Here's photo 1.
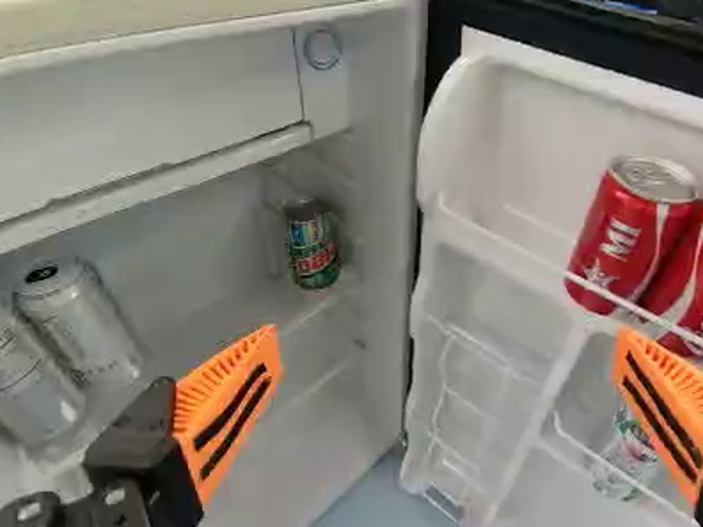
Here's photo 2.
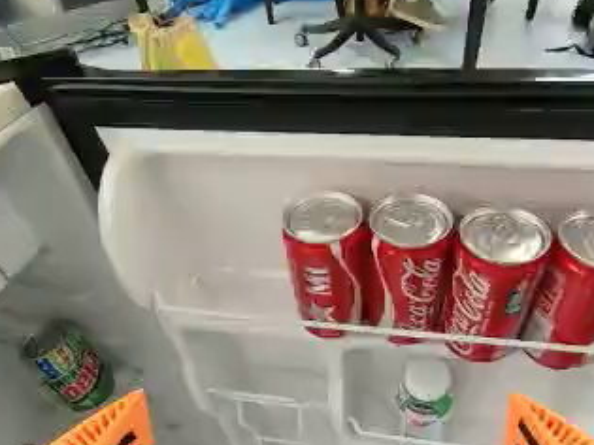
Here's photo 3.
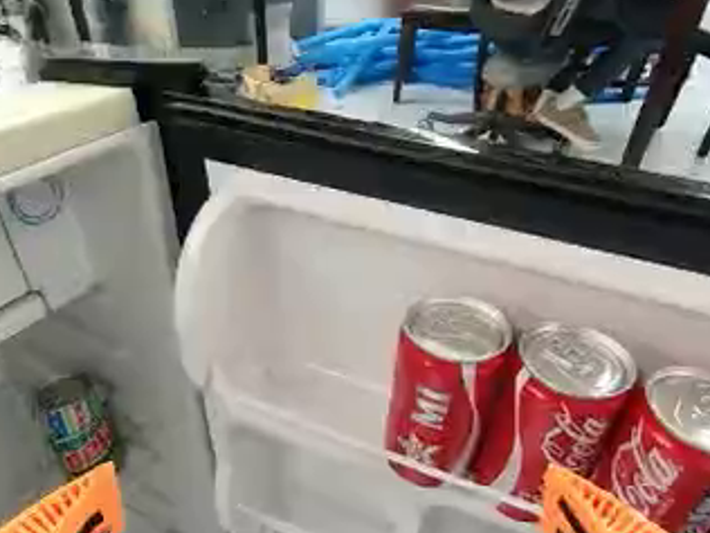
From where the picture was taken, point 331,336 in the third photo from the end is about 27 inches away.
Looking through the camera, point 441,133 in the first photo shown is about 11 inches away.
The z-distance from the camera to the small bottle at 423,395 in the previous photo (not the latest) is 15 inches.
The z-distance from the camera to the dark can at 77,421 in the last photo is 19 inches.
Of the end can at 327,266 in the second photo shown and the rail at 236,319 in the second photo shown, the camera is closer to the end can.
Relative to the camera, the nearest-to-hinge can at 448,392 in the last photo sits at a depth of 10 inches.
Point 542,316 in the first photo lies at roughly 14 inches from the camera.
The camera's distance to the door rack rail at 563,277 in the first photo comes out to 11 inches.
